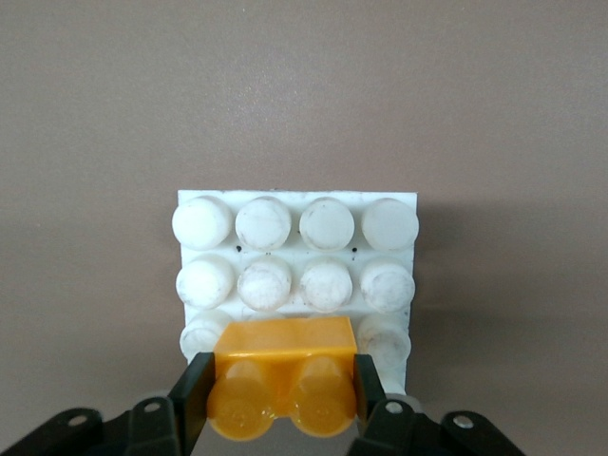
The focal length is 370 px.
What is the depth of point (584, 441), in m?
0.221
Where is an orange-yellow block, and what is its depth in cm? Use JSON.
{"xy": [279, 368], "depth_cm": 15.6}
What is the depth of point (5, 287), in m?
0.214
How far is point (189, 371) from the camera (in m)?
0.138
